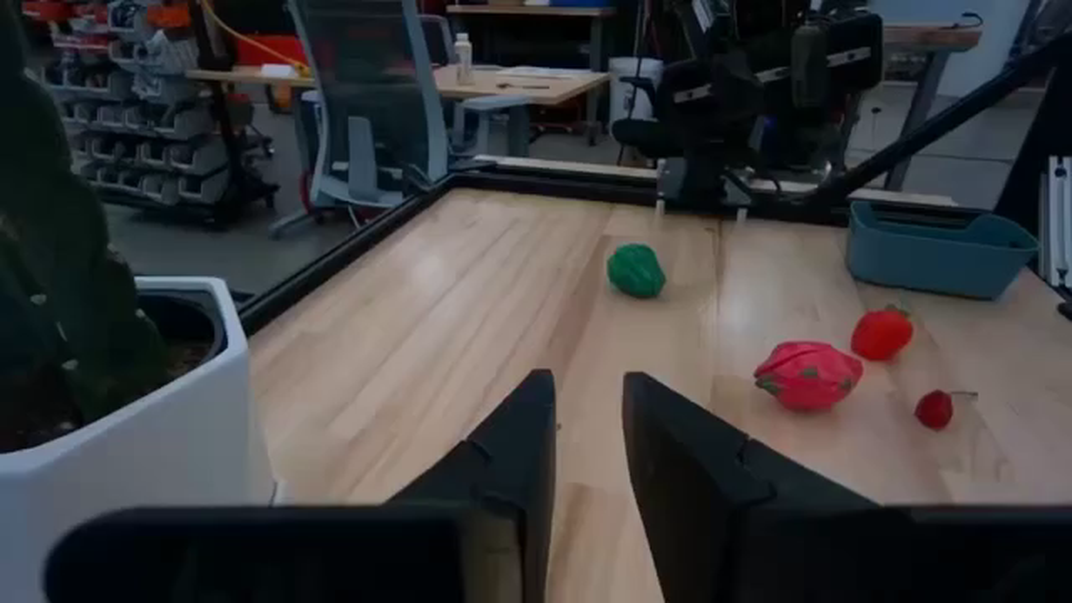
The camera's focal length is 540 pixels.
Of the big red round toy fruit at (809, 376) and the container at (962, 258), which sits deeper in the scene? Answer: the container
